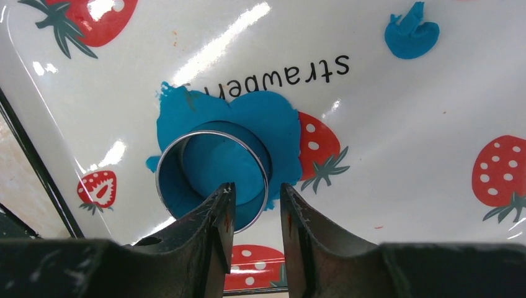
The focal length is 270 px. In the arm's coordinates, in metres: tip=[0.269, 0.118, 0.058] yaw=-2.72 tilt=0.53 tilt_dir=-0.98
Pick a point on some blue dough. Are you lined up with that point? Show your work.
Blue dough: at (411, 37)
Spot straight below the gripper: (259, 175)
Gap right in the picture: about 0.084 m
Gap up in the picture: about 0.080 m
Picture right, in the arm's axes = (cos(yaw), sin(yaw)) = (cos(-2.72), sin(-2.72)) = (-0.912, -0.409)
Picture up, in the arm's axes = (-sin(yaw), cos(yaw)) = (0.409, -0.912)
Move = gap right * picture right + gap up * picture up = 0.084 * (-0.912, -0.409) + 0.080 * (0.409, -0.912) = (-0.044, -0.107) m
New position = tip + move = (0.269, 0.118) + (-0.044, -0.107) = (0.225, 0.011) m
Length of the move = sqrt((-0.044)^2 + (-0.107)^2) = 0.116 m
Lined up (within 0.02 m)? 0.116 >= 0.02, so no
